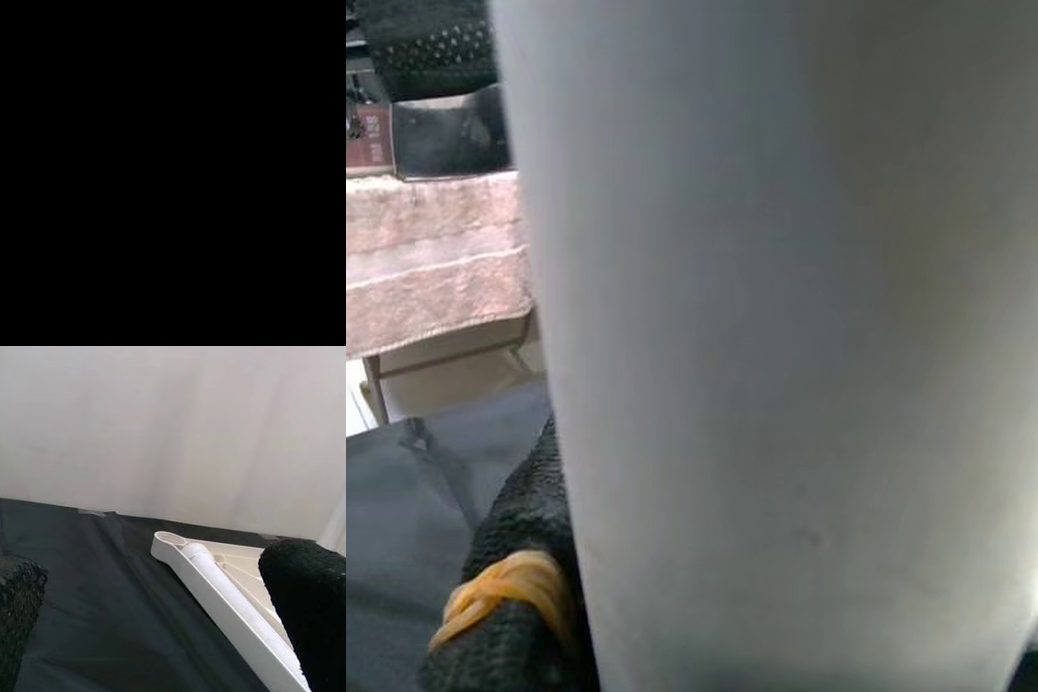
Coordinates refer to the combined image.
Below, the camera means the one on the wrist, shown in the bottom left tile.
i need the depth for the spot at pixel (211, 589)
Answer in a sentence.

I'd estimate 49.9 centimetres.

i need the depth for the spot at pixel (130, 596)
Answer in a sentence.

I'd estimate 46.0 centimetres.

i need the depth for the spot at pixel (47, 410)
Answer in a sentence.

I'd estimate 69.1 centimetres.

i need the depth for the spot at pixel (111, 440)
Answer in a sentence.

I'd estimate 76.8 centimetres.

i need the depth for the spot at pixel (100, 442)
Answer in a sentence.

I'd estimate 76.1 centimetres.

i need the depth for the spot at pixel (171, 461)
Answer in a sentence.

I'd estimate 84.4 centimetres.

